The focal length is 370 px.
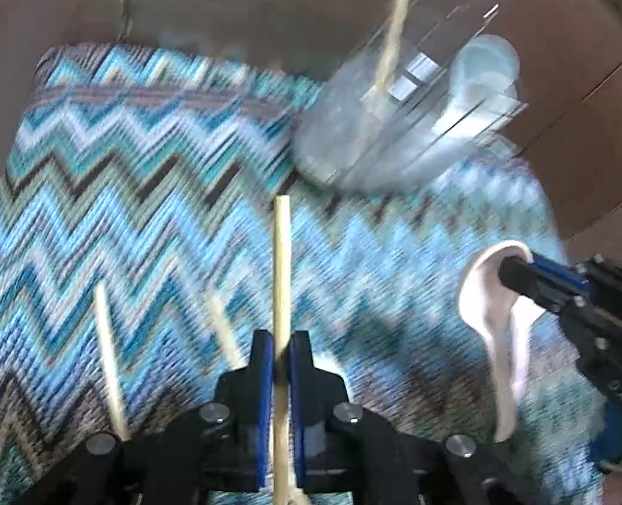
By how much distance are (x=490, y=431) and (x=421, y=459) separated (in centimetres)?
26.3

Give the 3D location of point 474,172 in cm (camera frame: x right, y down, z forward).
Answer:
(19.4, -9.3, 39.7)

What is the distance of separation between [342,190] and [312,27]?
0.579ft

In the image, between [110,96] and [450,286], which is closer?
[110,96]

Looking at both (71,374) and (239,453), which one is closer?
(239,453)

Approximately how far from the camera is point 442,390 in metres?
0.264

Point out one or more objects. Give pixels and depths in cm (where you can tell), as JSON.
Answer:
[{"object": "zigzag mat", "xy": [143, 199], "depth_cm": 22.3}, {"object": "chopstick", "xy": [281, 295]}]

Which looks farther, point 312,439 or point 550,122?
point 550,122

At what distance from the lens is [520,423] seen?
0.935 ft

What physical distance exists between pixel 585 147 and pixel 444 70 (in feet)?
1.731

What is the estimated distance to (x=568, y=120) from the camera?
0.482 metres

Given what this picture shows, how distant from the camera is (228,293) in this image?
0.736 ft

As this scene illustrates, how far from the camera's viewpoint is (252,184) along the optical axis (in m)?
0.264

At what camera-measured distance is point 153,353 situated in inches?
7.50

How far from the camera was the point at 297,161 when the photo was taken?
0.290 m

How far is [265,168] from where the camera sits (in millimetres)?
275

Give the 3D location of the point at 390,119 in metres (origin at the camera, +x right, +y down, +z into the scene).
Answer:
(0.059, -0.097, 0.255)

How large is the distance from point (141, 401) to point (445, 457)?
0.169 meters
